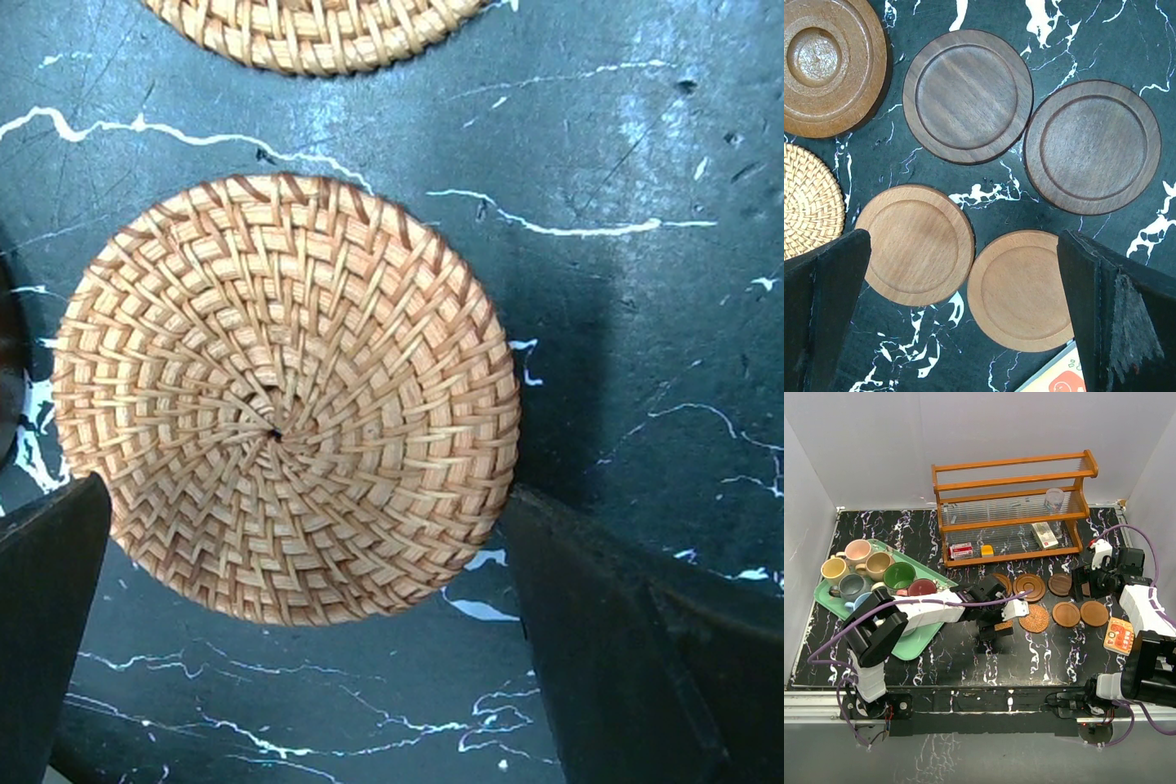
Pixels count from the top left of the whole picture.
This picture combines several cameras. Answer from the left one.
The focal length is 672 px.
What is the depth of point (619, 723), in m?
0.092
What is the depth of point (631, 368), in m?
0.137
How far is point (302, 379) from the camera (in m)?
0.136
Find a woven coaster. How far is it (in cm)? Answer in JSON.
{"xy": [285, 435], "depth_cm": 14.0}
